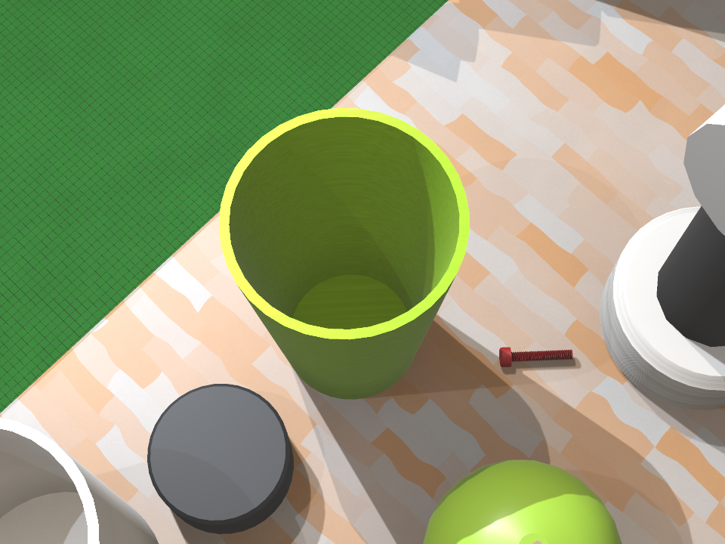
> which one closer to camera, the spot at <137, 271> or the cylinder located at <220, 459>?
The cylinder located at <220, 459>
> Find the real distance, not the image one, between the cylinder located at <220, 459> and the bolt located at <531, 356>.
12.3 centimetres
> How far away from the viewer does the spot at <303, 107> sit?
136.4 centimetres
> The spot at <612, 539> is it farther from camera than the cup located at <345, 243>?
Nope
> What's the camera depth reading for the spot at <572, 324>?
45.7 centimetres
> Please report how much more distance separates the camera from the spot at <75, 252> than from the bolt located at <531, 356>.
85.6 centimetres
